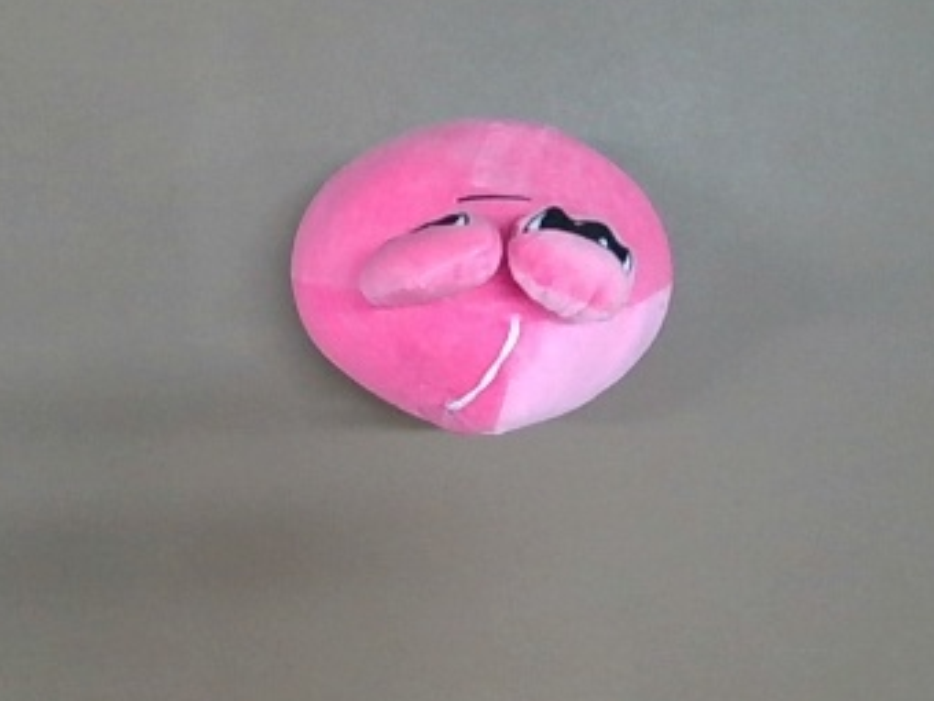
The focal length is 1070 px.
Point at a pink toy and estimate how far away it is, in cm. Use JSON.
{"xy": [482, 273], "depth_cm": 43.8}
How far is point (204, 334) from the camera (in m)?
0.62
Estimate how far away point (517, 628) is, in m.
0.64
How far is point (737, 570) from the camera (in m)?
0.64
